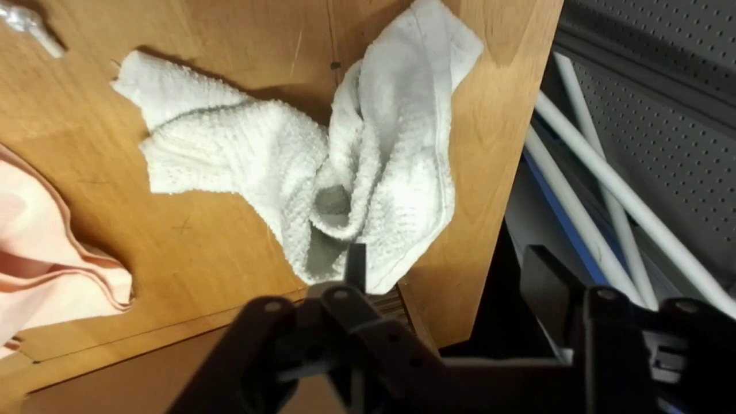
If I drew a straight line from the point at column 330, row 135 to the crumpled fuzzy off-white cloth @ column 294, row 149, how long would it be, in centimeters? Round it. 2 centimeters.
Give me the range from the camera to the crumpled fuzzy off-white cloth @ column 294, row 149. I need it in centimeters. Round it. 25 centimeters.
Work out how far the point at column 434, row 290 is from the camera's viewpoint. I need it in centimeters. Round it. 49 centimeters.
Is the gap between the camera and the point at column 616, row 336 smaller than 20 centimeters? Yes.
